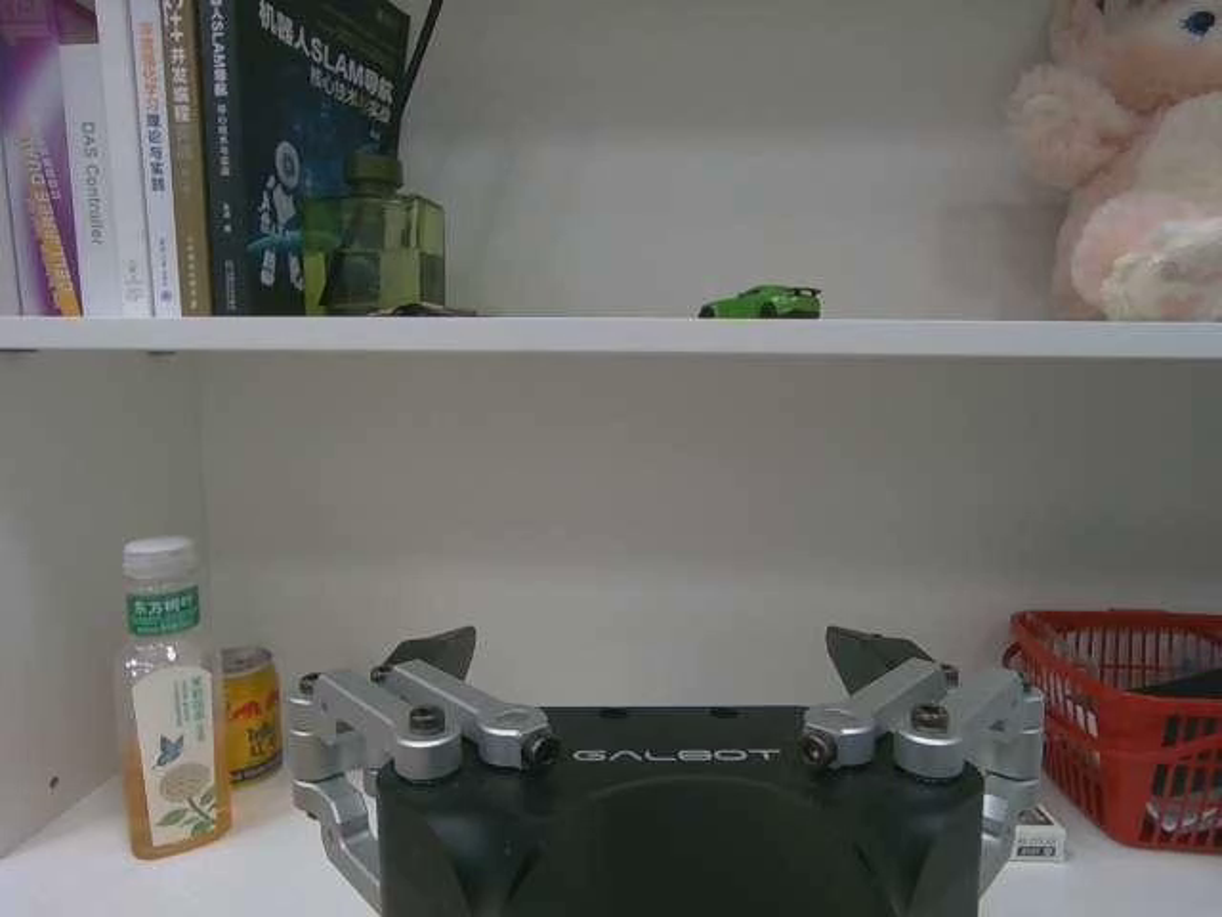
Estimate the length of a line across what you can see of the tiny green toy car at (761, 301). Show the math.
Actual size ≈ 6.4 cm
Opposite edges: (718, 301), (820, 301)
Apparent size = 820 - 718 = 102 px
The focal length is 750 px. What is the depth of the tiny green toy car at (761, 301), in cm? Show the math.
Distance = focal length * actual size / apparent size = 750 * 6.4 / 102 = 47.1 cm
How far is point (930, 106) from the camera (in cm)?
60.1
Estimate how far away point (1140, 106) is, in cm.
50.9
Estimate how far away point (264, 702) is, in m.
0.576
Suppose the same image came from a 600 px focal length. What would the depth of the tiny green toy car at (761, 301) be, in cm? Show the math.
Distance = focal length * actual size / apparent size = 600 * 6.4 / 102 = 37.6 cm
